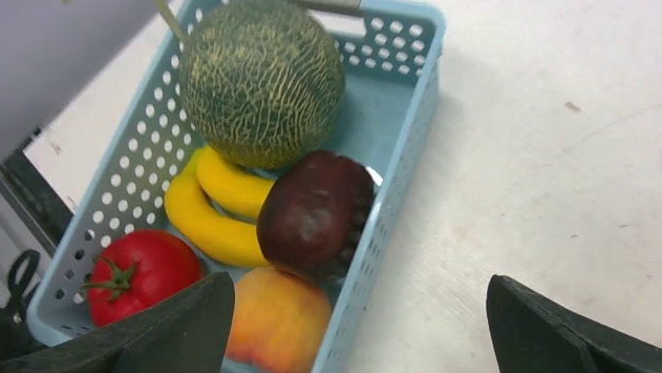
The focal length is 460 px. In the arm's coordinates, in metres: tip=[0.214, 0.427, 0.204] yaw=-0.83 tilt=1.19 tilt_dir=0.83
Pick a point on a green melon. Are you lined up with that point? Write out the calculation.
Green melon: pixel (262, 79)
Going straight down, the gripper lands at: (420, 334)
Gap right in the picture ≈ -0.082 m
Gap up in the picture ≈ 0.146 m
Picture right, in the arm's axes = (cos(yaw), sin(yaw)) = (cos(-0.83), sin(-0.83)) = (0.675, -0.738)
Picture up, in the arm's axes = (-sin(yaw), cos(yaw)) = (0.738, 0.675)
Move = gap right × picture right + gap up × picture up = -0.082 × (0.675, -0.738) + 0.146 × (0.738, 0.675) = (0.052, 0.159) m
New position = tip + move = (0.214, 0.427) + (0.052, 0.159) = (0.266, 0.586) m
Distance to move = √(0.052² + 0.159²) = 0.167 m
Lined up (within 0.02 m)? 0.167 ≥ 0.02, so no
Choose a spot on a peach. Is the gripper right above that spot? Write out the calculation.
Peach: pixel (278, 318)
Going straight down, the gripper lands at: (420, 334)
Gap right in the picture ≈ -0.079 m
Gap up in the picture ≈ 0.005 m
Picture right, in the arm's axes = (cos(yaw), sin(yaw)) = (cos(-0.83), sin(-0.83)) = (0.675, -0.738)
Picture up, in the arm's axes = (-sin(yaw), cos(yaw)) = (0.738, 0.675)
Move = gap right × picture right + gap up × picture up = -0.079 × (0.675, -0.738) + 0.005 × (0.738, 0.675) = (-0.050, 0.062) m
New position = tip + move = (0.214, 0.427) + (-0.050, 0.062) = (0.164, 0.489) m
Distance to move = √((-0.050)² + 0.062²) = 0.080 m
Lined up (within 0.02 m)? 0.080 ≥ 0.02, so no
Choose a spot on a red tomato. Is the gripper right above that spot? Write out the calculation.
Red tomato: pixel (136, 274)
Going straight down, the gripper lands at: (420, 334)
Gap right in the picture ≈ -0.187 m
Gap up in the picture ≈ 0.037 m
Picture right, in the arm's axes = (cos(yaw), sin(yaw)) = (cos(-0.83), sin(-0.83)) = (0.675, -0.738)
Picture up, in the arm's axes = (-sin(yaw), cos(yaw)) = (0.738, 0.675)
Move = gap right × picture right + gap up × picture up = -0.187 × (0.675, -0.738) + 0.037 × (0.738, 0.675) = (-0.099, 0.163) m
New position = tip + move = (0.214, 0.427) + (-0.099, 0.163) = (0.115, 0.590) m
Distance to move = √((-0.099)² + 0.163²) = 0.191 m
Lined up (within 0.02 m)? 0.191 ≥ 0.02, so no
